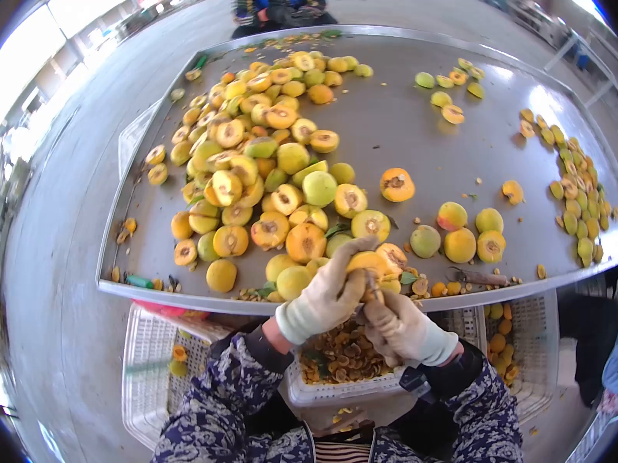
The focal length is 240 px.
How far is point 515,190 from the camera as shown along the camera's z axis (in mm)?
396

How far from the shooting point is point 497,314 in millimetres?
649

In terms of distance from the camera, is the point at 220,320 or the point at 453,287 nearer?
the point at 453,287

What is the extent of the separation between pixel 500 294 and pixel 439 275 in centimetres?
15.2

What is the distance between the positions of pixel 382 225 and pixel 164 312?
1.848 ft

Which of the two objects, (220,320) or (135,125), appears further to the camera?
(135,125)

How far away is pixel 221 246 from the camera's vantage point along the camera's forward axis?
0.425 metres

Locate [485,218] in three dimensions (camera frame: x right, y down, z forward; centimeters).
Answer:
(36.7, -2.8, 39.3)

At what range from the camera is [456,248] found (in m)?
0.369

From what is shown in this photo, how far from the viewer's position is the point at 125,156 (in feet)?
2.943

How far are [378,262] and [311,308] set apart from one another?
0.098 metres

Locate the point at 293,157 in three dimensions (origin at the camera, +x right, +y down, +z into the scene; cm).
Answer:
(-2.8, -13.4, 41.8)

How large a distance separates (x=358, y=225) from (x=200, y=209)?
31.1 cm

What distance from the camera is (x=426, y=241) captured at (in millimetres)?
387

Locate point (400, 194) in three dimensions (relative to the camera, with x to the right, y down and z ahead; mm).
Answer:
(175, -70, 427)

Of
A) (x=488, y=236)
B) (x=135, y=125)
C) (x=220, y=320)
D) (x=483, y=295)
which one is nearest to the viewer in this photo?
(x=483, y=295)

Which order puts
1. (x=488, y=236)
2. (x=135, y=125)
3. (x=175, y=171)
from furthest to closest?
1. (x=135, y=125)
2. (x=175, y=171)
3. (x=488, y=236)

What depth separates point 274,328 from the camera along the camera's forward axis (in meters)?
0.288

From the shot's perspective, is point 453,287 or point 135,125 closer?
point 453,287

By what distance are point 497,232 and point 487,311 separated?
0.515m

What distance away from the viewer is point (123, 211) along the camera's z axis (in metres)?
0.544

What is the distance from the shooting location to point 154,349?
2.125 feet

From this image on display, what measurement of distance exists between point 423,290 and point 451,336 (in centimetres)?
14.4
